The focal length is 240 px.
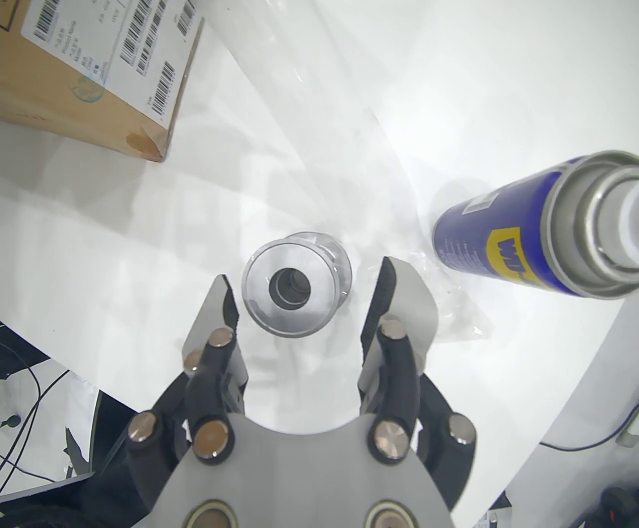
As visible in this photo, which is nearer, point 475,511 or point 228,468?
point 228,468

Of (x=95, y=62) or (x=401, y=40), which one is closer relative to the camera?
(x=95, y=62)

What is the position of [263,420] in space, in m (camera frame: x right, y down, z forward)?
(-0.039, 0.124, 0.195)

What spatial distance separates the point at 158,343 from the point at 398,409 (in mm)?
208

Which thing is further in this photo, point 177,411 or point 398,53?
point 398,53

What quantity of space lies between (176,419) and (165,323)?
5.92 inches

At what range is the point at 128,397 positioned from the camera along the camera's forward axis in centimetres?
21.6

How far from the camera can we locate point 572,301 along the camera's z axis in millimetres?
148

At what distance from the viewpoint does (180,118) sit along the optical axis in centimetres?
17.4

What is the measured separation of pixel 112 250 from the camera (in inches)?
7.86

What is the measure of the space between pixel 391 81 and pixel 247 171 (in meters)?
0.115

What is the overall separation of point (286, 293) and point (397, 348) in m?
0.061

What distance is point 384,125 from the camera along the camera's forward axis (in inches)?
6.08

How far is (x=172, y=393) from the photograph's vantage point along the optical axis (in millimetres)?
78

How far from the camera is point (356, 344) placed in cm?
17.5

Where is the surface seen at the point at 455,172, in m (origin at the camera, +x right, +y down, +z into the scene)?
(0.094, -0.061, 0.151)

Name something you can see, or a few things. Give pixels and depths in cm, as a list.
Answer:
- cardboard box (74, 75): 10.1 cm
- blue spray can (523, 241): 7.4 cm

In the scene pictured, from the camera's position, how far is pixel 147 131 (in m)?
0.151
